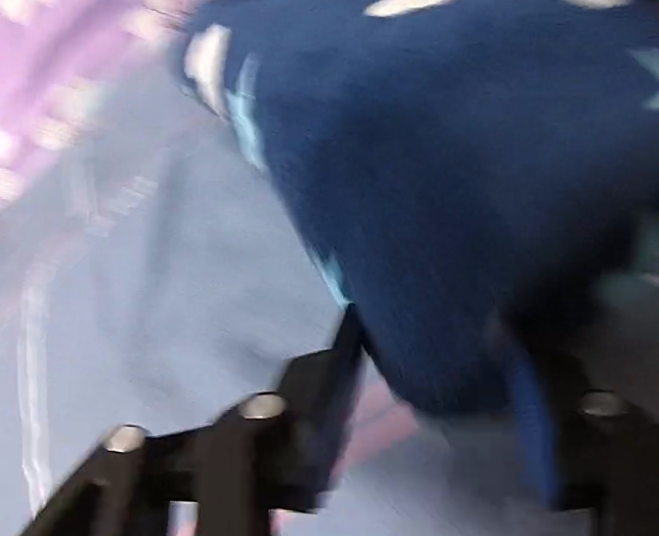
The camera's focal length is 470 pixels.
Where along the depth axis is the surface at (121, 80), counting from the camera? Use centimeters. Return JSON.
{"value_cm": 67.9}
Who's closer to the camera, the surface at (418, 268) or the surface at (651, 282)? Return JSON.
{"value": "surface at (418, 268)"}
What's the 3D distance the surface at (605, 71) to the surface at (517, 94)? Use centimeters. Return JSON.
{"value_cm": 3.2}
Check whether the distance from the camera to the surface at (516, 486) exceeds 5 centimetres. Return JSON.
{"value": true}
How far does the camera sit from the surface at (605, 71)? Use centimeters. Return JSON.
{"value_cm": 11.3}
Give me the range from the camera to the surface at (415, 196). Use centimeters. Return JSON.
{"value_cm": 11.4}
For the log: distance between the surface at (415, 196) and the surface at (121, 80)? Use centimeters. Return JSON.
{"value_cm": 72.9}
